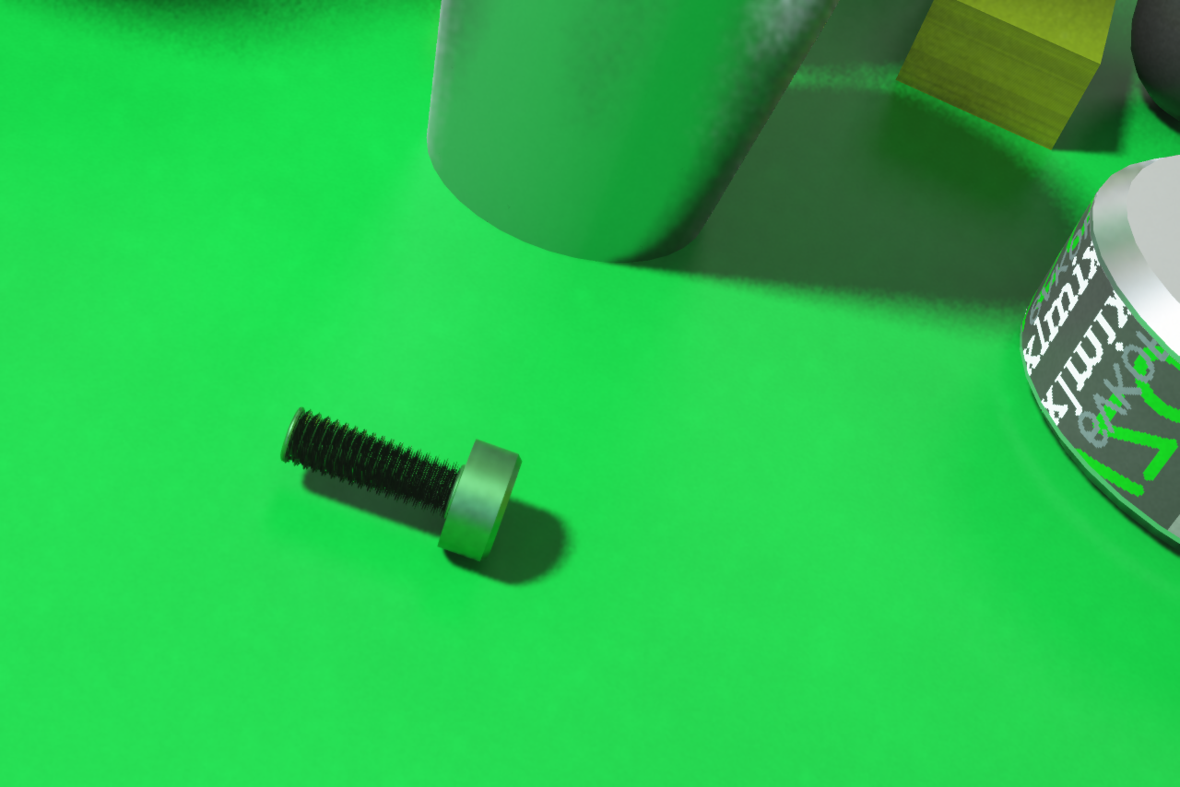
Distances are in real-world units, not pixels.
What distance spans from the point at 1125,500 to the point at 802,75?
0.128m

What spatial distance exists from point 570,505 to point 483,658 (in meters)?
0.032

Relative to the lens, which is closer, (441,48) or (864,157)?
(441,48)

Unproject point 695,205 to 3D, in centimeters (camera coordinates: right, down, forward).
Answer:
(1.8, -3.2, 27.0)

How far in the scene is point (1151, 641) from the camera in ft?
0.788

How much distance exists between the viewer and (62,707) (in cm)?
17.9

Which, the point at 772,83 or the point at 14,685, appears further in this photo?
the point at 772,83

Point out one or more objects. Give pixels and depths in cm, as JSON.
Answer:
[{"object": "bolt", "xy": [386, 468], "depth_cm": 20.7}]

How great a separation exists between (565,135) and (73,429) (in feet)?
0.293

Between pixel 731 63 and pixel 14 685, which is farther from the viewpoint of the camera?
pixel 731 63

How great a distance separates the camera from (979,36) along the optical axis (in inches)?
13.44

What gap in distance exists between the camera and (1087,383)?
0.259 metres

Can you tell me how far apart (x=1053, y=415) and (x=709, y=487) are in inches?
2.66

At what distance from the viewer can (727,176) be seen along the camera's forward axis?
0.271 meters

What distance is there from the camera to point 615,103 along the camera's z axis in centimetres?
24.5

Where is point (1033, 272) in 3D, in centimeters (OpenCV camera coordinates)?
(8.7, -2.4, 31.0)

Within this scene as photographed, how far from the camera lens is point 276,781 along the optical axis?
0.590ft

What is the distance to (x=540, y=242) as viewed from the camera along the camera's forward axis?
26.8 centimetres
